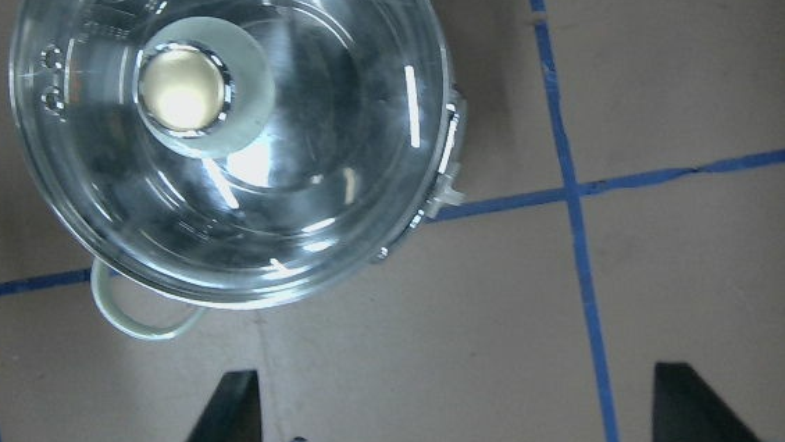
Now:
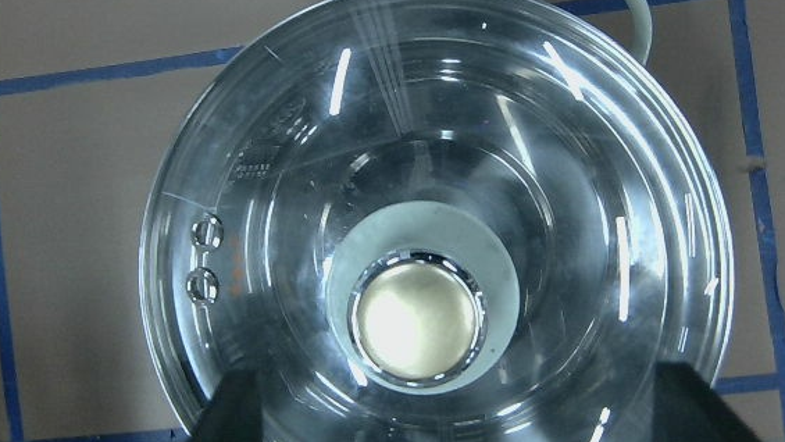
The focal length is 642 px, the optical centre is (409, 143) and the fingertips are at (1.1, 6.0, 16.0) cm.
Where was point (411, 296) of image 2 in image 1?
[178, 70]
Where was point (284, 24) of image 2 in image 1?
out of view
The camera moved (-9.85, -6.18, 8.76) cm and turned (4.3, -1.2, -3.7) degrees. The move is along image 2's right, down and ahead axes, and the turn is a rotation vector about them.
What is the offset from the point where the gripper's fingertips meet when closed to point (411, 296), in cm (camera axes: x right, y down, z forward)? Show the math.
In image 1: (178, 70)
Lens distortion: small
Without the rotation = (178, 70) rotated by (-4.3, 1.2, 3.7) degrees = (198, 105)
Shift in x = 198 - 411 = -213 px
Pixels from centre = 198 - 409 = -211 px
Depth = (focal length × move right - pixels from centre × move ahead) / shift = (642 × (-9.85) - (-211) × 8.76) / (-213) = (-6323.7 - (-1848.36)) / (-213) = -4475.34 / (-213) = 21.0 cm
Right of the camera = (x - centre x) × depth / focal length = (411 - 409) × 21.0 / 642 = 0.1 cm
Down from the camera = (y - centre y) × depth / focal length = (296 - 143) × 21.0 / 642 = 5.0 cm
From the fingertips = (right, down, depth) - fingertips = (0.1, 5.0, 21.0) - (1.1, 6.0, 16.0) = (-1.0, -1.0, 5.0) cm
Between the fingers? no
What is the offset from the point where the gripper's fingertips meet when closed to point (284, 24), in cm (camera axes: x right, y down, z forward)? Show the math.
In image 1: out of view, so can't triangulate
Estimated depth ≈ 26.8 cm
Right of the camera = (x - centre x) × depth / focal length = (284 - 409) × 26.8 / 642 = -5.2 cm
Down from the camera = (y - centre y) × depth / focal length = (24 - 143) × 26.8 / 642 = -5.0 cm
From the fingertips = (right, down, depth) - fingertips = (-5.2, -5.0, 26.8) - (1.1, 6.0, 16.0) = (-6.3, -11.0, 10.8) cm
Between the fingers? no
